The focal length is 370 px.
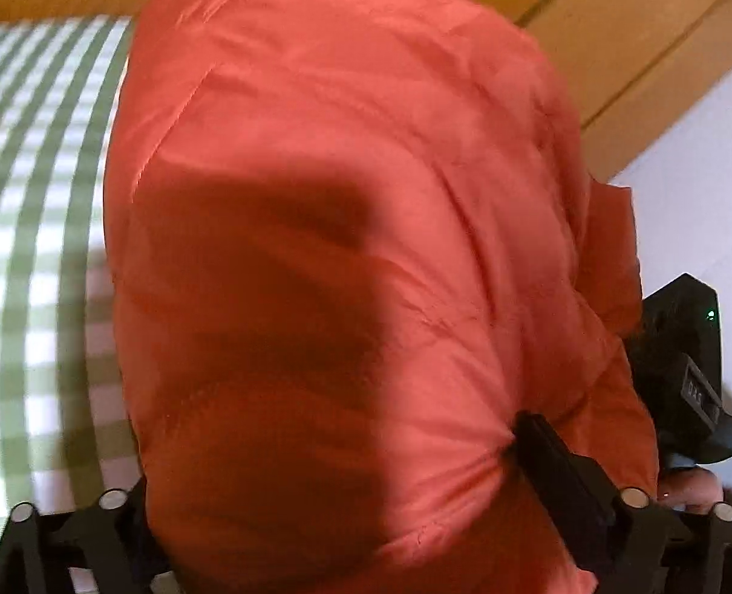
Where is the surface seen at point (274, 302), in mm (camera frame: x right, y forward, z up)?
(-18, 72, -1)

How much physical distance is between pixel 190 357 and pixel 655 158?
4.272ft

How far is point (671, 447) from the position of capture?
0.158 m

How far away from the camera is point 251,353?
0.071 meters

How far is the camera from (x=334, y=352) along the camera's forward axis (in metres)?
0.073

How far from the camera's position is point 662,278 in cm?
88.5

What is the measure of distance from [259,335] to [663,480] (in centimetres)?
27.8

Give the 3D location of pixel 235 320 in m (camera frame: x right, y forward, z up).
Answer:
(-0.026, 0.071, -0.004)

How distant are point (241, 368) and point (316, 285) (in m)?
0.023

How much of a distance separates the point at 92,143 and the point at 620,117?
100.5cm

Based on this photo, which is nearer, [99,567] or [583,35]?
[99,567]

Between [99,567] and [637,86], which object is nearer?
[99,567]

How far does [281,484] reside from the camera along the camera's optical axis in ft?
0.211

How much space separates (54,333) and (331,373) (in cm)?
12.2

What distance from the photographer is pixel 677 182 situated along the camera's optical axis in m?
0.803

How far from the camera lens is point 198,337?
7.1 centimetres

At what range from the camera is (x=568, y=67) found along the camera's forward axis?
0.536 m

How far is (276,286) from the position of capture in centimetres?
7.2

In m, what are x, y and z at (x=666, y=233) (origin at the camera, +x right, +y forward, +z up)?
(0.923, 0.862, 0.214)
